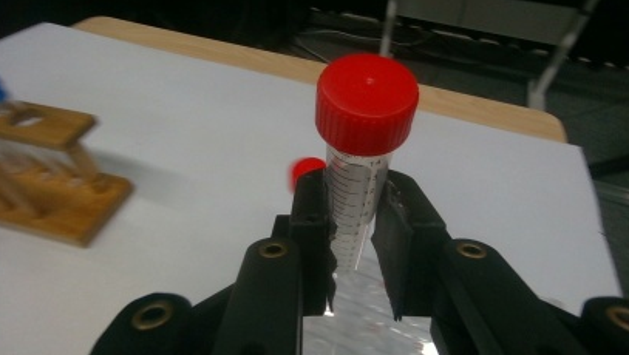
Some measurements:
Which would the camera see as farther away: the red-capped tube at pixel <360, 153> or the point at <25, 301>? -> the point at <25, 301>
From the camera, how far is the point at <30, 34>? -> 0.530 meters
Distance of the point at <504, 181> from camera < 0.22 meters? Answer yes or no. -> no
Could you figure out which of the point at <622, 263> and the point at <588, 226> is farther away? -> the point at <622, 263>
